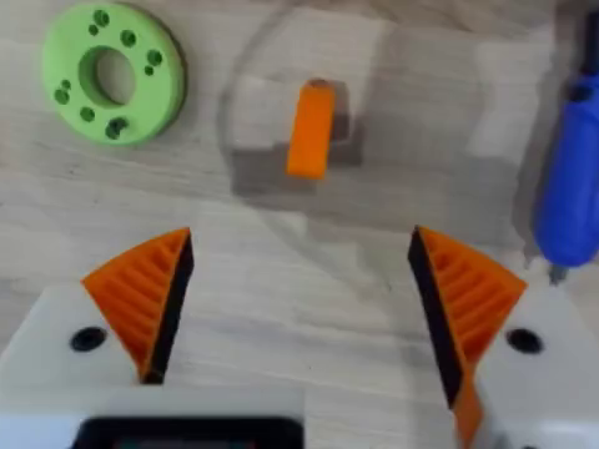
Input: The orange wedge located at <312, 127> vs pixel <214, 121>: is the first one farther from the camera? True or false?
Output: False.
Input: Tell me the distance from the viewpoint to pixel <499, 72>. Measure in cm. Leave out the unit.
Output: 29.0
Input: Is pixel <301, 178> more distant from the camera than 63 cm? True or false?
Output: False.
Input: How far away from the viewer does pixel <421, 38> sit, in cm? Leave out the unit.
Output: 28.6
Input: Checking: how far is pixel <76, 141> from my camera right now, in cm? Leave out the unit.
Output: 32.4
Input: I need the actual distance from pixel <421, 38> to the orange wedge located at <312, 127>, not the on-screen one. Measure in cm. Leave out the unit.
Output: 10.7
